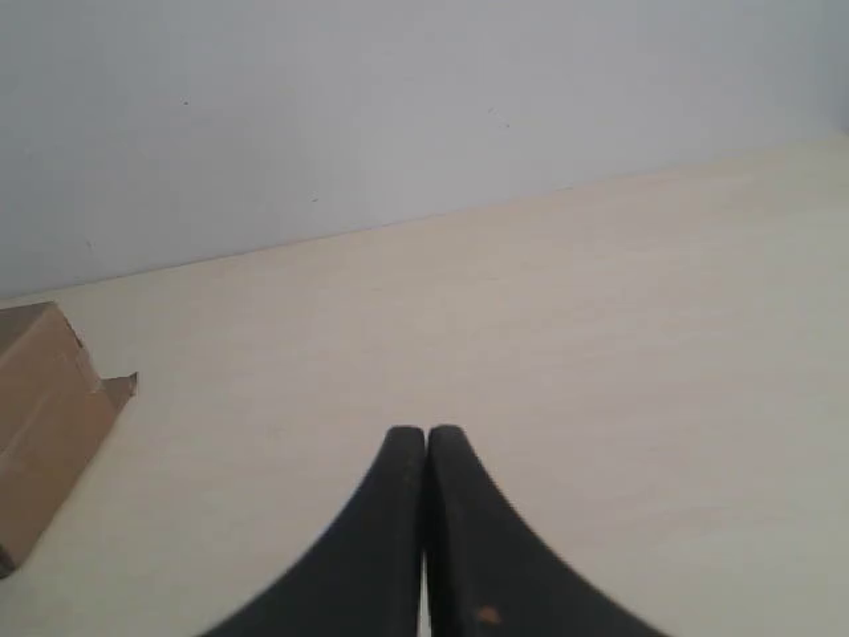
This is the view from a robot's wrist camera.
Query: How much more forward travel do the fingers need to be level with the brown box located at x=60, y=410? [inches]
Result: Still 10.6 in.
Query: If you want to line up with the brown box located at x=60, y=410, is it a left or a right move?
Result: Left, I think.
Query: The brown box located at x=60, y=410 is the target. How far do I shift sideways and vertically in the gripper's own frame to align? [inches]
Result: You'd move 8.9 in left and 5.7 in down.
